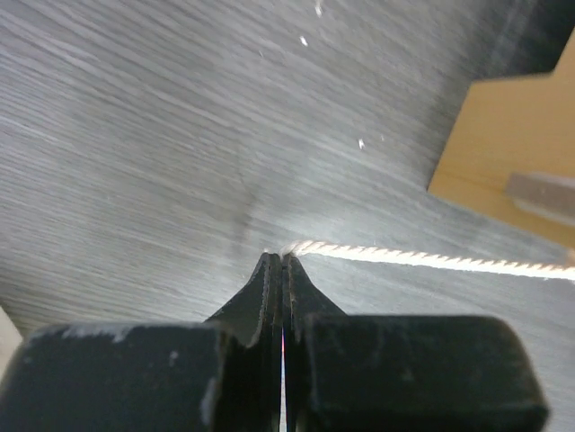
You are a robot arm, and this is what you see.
How far away does the spot at pixel [251, 259] sit from the point where this was shot, in millimetres? Just the number.
184

How far off is the spot at pixel [467, 327] from whoever took this picture, in millimetres? Just the number.
34

Work out how far the spot at pixel [379, 266] is from the camera's viewpoint. Report lengths in millimetres. Just the number.
204

i need the depth for the spot at pixel [398, 303]
Report lengths in millimetres. Just the number.
216

Would you say the spot at pixel [508, 38] is behind the spot at pixel [480, 244], depth-wise, from the camera's view? (Y/N)
N

